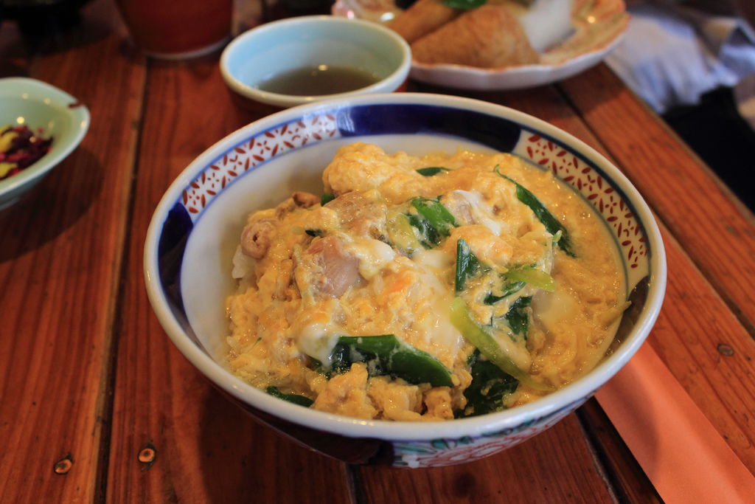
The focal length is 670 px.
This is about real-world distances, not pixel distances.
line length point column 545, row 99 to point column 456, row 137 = 14.1 centimeters
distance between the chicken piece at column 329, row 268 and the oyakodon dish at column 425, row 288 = 2.9 centimeters
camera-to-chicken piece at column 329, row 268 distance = 20.0 centimeters
